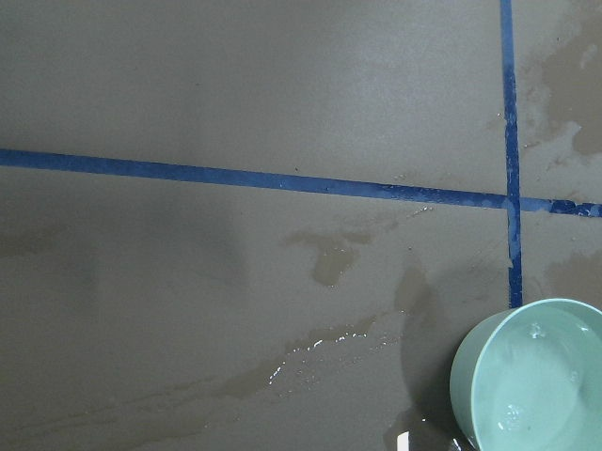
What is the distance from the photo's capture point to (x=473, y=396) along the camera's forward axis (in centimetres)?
24.3

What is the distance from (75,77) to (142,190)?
7.9 cm

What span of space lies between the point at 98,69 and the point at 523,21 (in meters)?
0.306

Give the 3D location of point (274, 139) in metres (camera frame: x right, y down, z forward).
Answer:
(-0.018, -0.057, 0.282)

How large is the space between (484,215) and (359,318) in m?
0.115

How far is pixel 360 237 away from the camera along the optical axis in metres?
0.286

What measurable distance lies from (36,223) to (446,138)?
0.266m

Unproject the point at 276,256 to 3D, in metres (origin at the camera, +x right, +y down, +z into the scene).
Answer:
(-0.016, 0.018, 0.274)

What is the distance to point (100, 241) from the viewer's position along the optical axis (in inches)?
10.03

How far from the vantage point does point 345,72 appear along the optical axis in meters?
0.298

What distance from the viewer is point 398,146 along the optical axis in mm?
299

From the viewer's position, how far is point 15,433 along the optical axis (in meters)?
0.235

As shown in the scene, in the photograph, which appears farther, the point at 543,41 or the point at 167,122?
the point at 543,41

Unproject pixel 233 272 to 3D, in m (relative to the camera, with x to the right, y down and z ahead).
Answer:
(-0.041, 0.027, 0.268)

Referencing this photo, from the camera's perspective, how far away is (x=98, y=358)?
0.247 meters

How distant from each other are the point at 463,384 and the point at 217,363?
14.5 cm

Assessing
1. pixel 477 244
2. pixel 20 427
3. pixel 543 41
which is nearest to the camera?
pixel 20 427

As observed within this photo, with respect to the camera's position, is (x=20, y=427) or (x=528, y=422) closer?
(x=20, y=427)

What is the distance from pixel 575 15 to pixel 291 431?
0.374 meters

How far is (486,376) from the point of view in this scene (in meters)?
0.282

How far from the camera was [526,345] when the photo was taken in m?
0.288

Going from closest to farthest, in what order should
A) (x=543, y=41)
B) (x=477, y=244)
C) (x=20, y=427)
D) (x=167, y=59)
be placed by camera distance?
(x=20, y=427) → (x=167, y=59) → (x=477, y=244) → (x=543, y=41)

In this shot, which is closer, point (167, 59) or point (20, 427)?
point (20, 427)
